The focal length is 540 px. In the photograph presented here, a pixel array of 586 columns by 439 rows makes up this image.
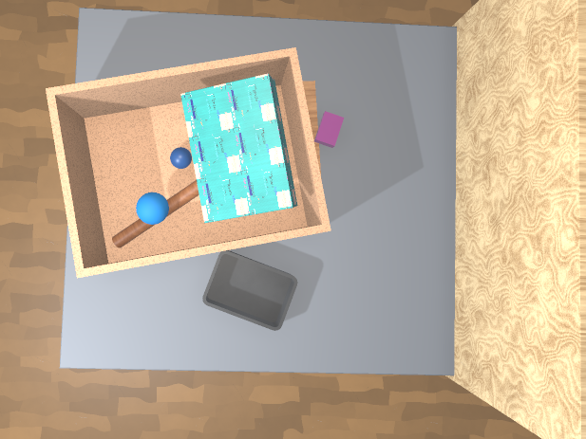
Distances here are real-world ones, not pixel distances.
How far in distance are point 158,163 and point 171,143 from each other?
0.045 meters

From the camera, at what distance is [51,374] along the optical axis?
5.241 ft

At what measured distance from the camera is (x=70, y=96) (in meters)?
0.839

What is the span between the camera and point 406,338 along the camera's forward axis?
1.043 m

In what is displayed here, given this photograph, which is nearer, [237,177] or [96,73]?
[237,177]

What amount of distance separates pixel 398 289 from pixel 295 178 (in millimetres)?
287

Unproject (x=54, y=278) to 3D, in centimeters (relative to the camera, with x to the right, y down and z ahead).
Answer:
(-72.4, 17.9, 160.7)

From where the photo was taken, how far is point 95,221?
3.069ft

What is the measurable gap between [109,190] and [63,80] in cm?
83.6

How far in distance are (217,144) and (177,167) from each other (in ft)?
0.519

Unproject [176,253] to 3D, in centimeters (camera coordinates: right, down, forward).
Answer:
(-18.1, 5.3, 83.0)

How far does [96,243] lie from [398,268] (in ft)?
1.828

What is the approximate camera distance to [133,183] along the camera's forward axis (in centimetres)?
98.9

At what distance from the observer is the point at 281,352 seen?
101.6 centimetres

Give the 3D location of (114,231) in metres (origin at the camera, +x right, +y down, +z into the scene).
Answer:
(-0.330, 0.023, 0.983)

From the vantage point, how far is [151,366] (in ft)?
3.242

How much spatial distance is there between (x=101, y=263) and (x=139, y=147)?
0.743ft

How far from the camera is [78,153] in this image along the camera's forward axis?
2.948ft

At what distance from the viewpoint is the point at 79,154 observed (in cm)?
90.4
